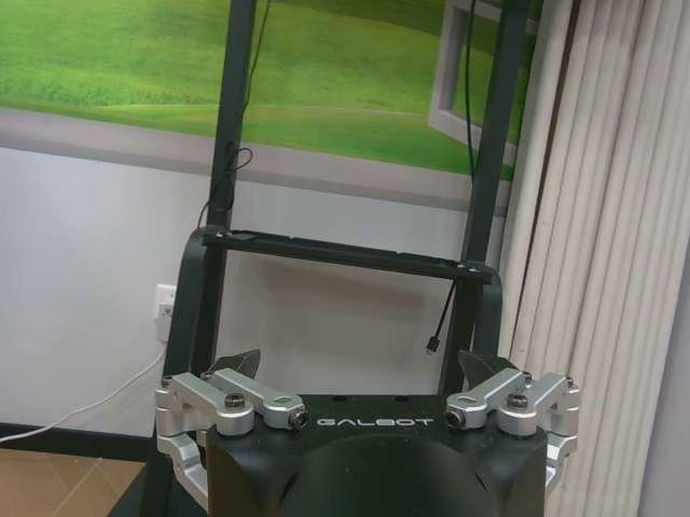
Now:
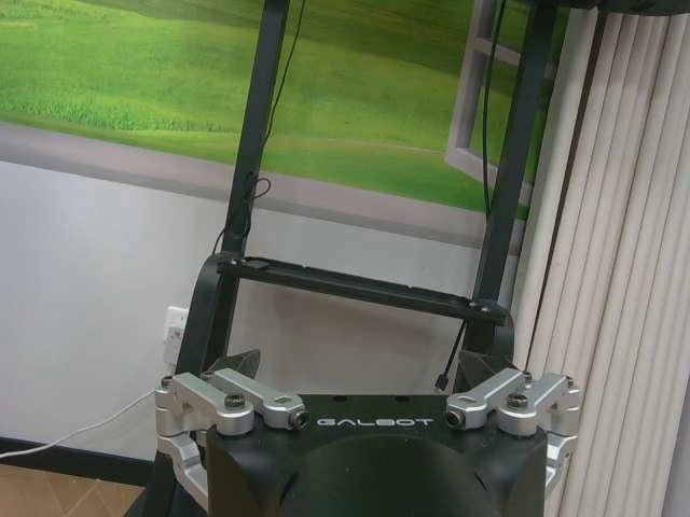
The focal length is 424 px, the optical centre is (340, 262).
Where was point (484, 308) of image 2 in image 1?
[472, 269]
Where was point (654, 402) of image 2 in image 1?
[639, 352]
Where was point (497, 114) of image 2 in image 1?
[479, 74]
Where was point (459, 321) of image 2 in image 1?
[449, 282]
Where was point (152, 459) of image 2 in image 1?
[150, 435]
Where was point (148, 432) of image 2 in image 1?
[146, 410]
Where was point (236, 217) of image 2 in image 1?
[219, 189]
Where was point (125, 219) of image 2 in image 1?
[107, 198]
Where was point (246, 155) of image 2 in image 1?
[225, 125]
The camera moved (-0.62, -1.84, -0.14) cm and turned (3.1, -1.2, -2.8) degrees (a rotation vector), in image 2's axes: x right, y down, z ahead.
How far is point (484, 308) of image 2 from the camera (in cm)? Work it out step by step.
Match in image 1: (472, 269)
Lens distortion: small
Corrected for the turn = (472, 269) rotated by (-3.1, 1.2, 2.8) degrees = (481, 299)
Shift in y = 299 - 308 = -9 px, too small to triangulate
Depth by eye: about 77.4 cm
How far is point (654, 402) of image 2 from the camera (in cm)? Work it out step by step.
Match in image 1: (639, 352)
Lens distortion: small
Corrected for the turn = (639, 352) rotated by (-3.1, 1.2, 2.8) degrees = (651, 393)
Shift in y = 393 - 402 = -9 px, too small to triangulate
Depth by eye: about 85.5 cm
